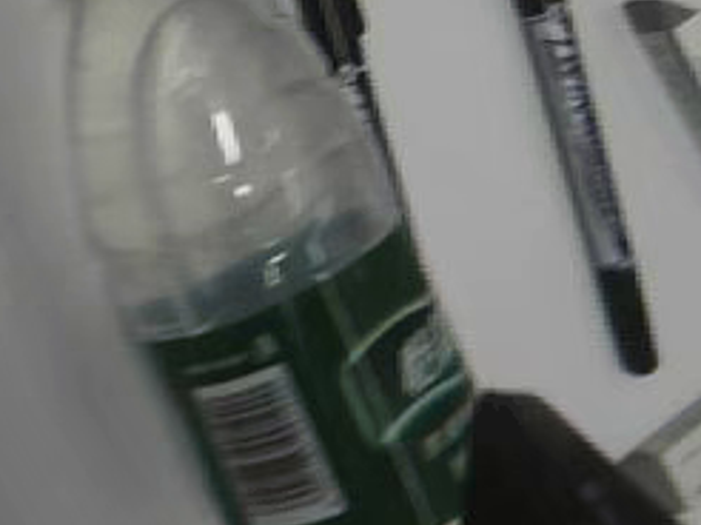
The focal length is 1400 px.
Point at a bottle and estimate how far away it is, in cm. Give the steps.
Pixel: (249, 232)
Edge pixels: (120, 311), (396, 201)
Apparent span = sqrt((396 - 120)^2 + (311 - 201)^2) = 297 px
Real span: about 6.0 cm
Distance = focal length * real span / apparent span = 1400 * 6.0 / 297 = 28.3 cm
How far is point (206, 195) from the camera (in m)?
0.271
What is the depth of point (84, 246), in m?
0.304
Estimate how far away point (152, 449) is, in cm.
30.8
